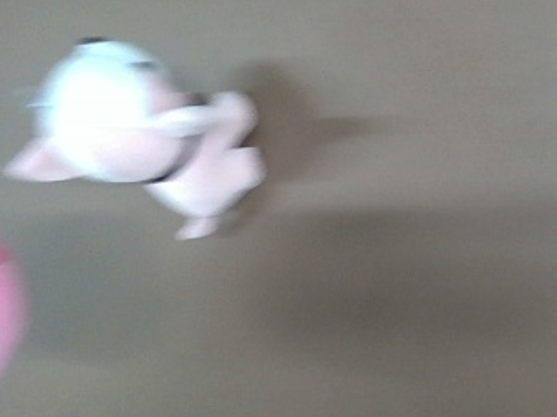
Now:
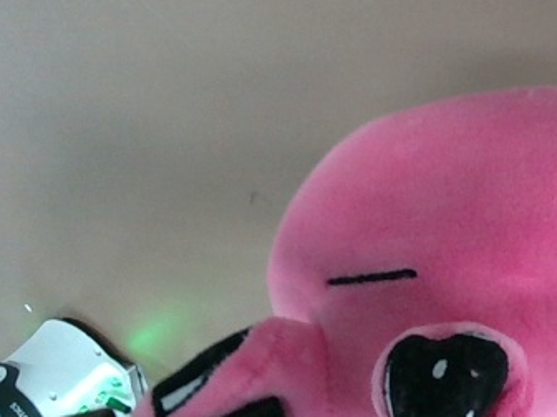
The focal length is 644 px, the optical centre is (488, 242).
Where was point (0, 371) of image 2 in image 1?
out of view
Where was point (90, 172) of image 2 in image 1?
out of view
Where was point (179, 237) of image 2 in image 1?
out of view
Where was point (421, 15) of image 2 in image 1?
[211, 268]
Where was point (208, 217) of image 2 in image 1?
out of view
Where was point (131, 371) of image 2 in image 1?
out of view
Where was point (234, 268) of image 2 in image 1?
out of view
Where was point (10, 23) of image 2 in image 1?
out of view
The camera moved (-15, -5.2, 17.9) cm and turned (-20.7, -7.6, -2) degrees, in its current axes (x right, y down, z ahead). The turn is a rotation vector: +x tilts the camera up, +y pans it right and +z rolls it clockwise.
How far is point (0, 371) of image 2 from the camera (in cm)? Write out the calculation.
Same point in image 1: out of view, so can't triangulate
Estimated depth: about 84.5 cm
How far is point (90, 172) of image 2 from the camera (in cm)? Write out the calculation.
Same point in image 1: out of view, so can't triangulate
Estimated depth: about 74.8 cm
